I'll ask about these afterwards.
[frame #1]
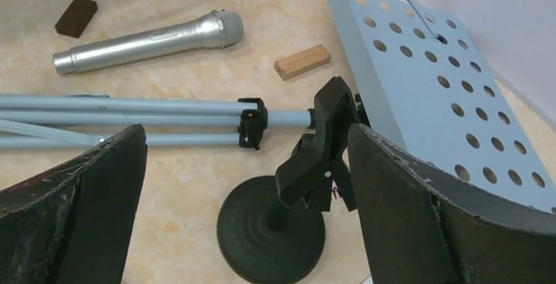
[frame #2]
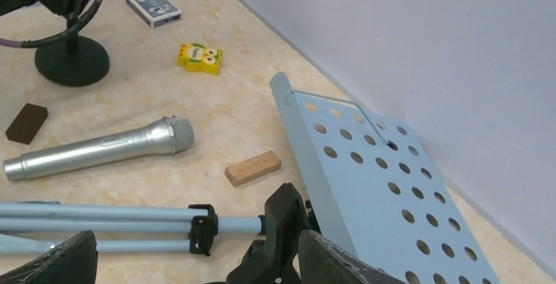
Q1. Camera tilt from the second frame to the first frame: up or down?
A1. down

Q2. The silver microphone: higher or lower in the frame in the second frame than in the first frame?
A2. lower

